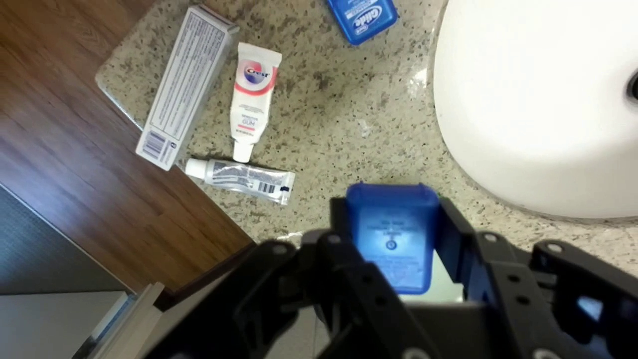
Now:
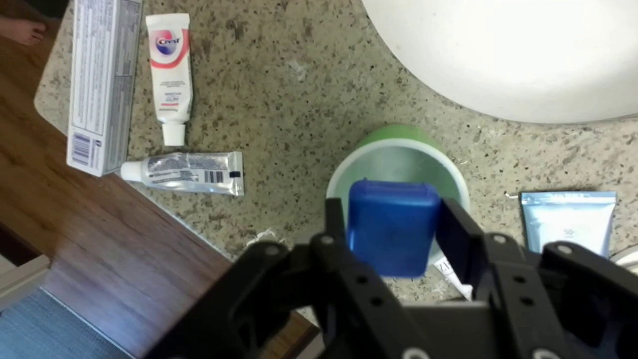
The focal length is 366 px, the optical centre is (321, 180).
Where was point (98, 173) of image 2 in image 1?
[166, 168]
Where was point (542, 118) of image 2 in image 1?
[526, 209]
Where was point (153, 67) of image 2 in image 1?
[236, 89]
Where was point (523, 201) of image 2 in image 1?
hidden
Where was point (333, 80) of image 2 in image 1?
[390, 144]
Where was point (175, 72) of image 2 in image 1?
[256, 100]
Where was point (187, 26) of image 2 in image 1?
[278, 65]
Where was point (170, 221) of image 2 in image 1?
[126, 118]
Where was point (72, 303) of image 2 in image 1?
[2, 177]
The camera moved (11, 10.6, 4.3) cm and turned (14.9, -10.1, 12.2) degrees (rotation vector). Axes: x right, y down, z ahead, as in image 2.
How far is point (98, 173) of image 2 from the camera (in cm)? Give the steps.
Match in image 1: (166, 168)
Lens distortion: small
With the camera's turn undone = (166, 168) rotated by (-14.9, 10.1, -12.2) degrees = (244, 288)
Shift in x = 244 - 98 = 146 px
Pixels from centre = 244 - 321 = -77 px
Depth = (focal length * move right - pixels from centre * move ahead) / shift = (366 * 11 - (-77) * 4.3) / 146 = (4026 - (-331.1)) / 146 = 4357.1 / 146 = 29.8 cm
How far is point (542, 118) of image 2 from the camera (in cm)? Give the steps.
Match in image 1: (526, 209)
Lens distortion: small
With the camera's turn undone = (526, 209) rotated by (-14.9, 10.1, -12.2) degrees = (646, 258)
Shift in y = 258 - 118 = 140 px
Pixels from centre = 258 - 180 = 78 px
Depth = (focal length * move down - pixels from centre * move ahead) / shift = (366 * 10.6 - 78 * 4.3) / 140 = (3879.6 - 335.4) / 140 = 3544.2 / 140 = 25.3 cm
